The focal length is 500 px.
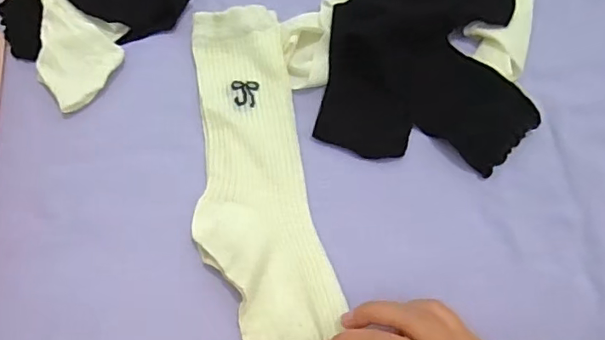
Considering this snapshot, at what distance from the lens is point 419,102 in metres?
0.382

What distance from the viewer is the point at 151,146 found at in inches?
14.45

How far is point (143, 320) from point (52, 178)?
11.9 cm

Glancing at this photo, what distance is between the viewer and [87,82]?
14.45 inches

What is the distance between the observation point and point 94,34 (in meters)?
0.373

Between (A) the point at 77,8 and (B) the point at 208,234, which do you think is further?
(A) the point at 77,8

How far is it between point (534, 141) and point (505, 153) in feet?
0.092

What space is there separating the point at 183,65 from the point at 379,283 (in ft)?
0.723

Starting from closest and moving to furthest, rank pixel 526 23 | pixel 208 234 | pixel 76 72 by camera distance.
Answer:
1. pixel 208 234
2. pixel 76 72
3. pixel 526 23

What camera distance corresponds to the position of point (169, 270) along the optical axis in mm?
335

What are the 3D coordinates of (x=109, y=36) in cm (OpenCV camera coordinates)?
(-14.9, -10.0, 38.9)

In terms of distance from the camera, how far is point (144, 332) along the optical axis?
0.321m

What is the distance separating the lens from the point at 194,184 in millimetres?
358

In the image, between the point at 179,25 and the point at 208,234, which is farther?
the point at 179,25

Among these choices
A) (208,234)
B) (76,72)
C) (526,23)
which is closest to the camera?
(208,234)

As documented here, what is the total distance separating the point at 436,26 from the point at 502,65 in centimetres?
5.7

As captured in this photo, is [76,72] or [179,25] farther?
[179,25]

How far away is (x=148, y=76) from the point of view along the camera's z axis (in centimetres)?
38.6

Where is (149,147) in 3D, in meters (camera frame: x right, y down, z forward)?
(-0.114, -0.016, 0.367)

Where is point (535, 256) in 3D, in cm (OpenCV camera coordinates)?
(16.2, 6.2, 35.4)

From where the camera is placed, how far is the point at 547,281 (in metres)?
0.349

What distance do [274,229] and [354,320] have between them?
0.271ft

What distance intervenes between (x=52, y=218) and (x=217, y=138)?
0.128 meters
